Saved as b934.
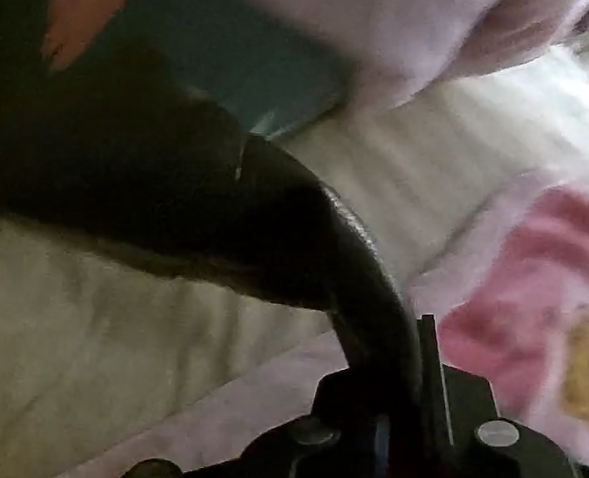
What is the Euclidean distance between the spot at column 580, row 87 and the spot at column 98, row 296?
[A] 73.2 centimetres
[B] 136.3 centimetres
B
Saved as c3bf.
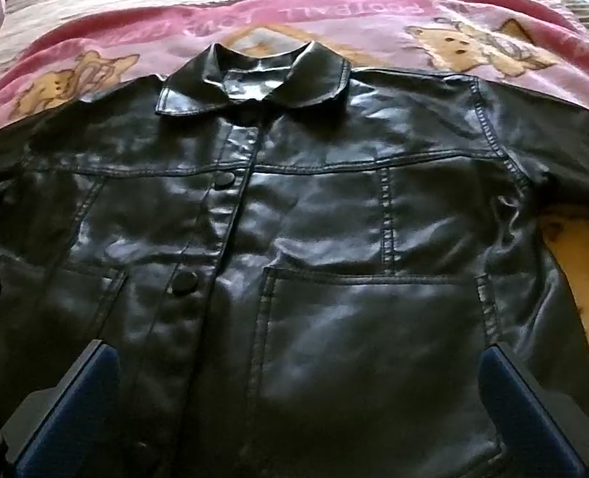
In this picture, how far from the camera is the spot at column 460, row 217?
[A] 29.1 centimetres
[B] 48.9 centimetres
A
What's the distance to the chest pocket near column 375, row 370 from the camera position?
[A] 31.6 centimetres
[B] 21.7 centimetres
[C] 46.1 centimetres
B
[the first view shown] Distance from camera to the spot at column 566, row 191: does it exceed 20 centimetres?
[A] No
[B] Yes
B
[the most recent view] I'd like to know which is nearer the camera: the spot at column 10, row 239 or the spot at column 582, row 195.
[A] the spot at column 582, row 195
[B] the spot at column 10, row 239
A
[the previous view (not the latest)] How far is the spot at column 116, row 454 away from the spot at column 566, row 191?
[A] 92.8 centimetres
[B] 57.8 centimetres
B
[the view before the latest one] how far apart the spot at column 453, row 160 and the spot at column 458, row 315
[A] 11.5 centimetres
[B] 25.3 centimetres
B
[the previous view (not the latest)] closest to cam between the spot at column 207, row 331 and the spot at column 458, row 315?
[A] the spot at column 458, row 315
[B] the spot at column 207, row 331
B
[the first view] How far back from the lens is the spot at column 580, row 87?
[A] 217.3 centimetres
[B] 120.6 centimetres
B
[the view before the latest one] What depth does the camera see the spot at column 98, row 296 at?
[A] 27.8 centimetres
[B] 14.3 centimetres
A
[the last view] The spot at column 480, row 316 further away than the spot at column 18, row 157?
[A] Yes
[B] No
B
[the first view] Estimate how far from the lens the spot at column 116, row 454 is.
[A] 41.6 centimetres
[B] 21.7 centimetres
B
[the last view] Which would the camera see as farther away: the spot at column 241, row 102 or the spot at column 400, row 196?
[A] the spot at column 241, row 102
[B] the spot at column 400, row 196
A
